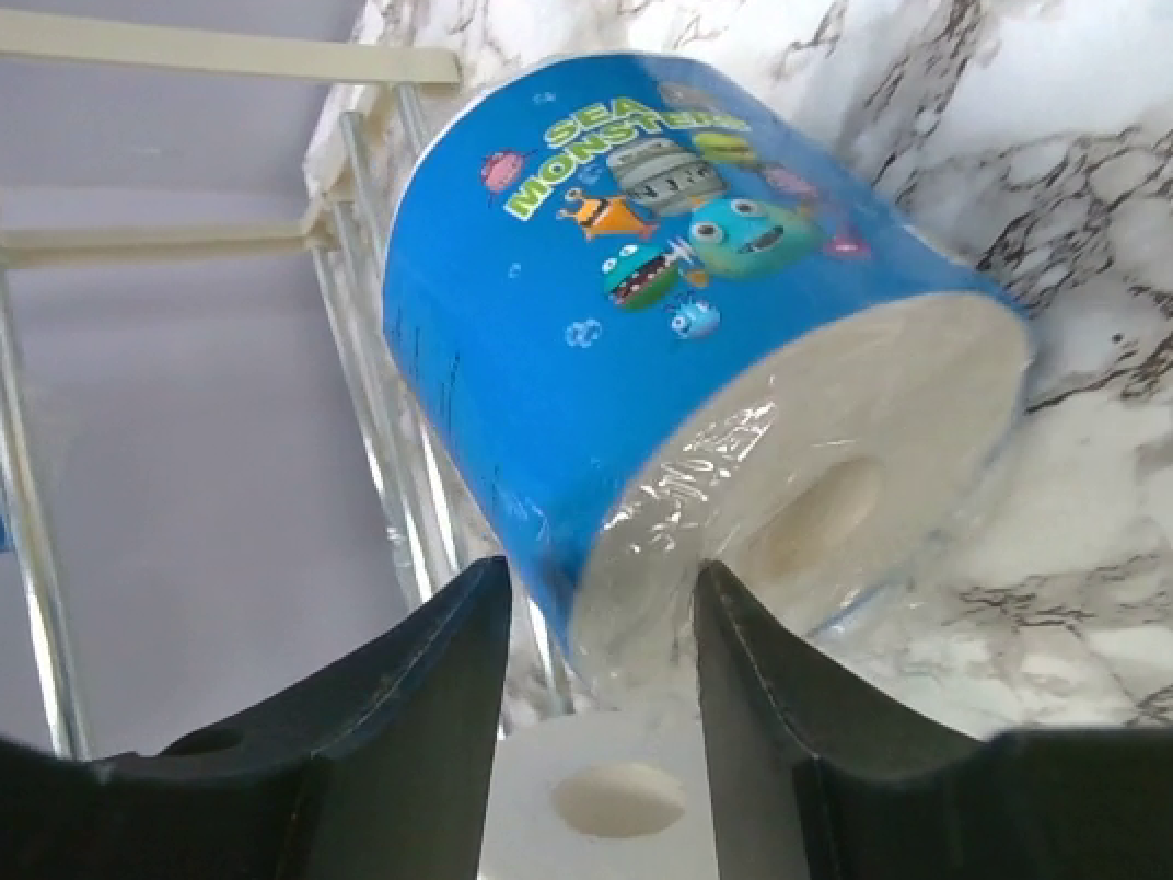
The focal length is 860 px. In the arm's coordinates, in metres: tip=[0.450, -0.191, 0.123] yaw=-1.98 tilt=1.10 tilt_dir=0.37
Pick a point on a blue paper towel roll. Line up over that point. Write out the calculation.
Blue paper towel roll: at (677, 346)
Where the gripper would land: (594, 580)
Error right in the picture ~ 0.014 m
Error up in the picture ~ 0.041 m
Picture right, in the arm's axes = (cos(yaw), sin(yaw)) = (cos(-1.98), sin(-1.98)) = (-0.398, -0.917)
Picture up, in the arm's axes = (-sin(yaw), cos(yaw)) = (0.917, -0.398)
Move = error right * picture right + error up * picture up = 0.014 * (-0.398, -0.917) + 0.041 * (0.917, -0.398) = (0.032, -0.029) m
Target = tip + move = (0.450, -0.191) + (0.032, -0.029) = (0.482, -0.220) m
Length of the move = sqrt(0.032**2 + (-0.029)**2) = 0.043 m
Lined up already (within 0.02 m)? 0.043 >= 0.02, so no
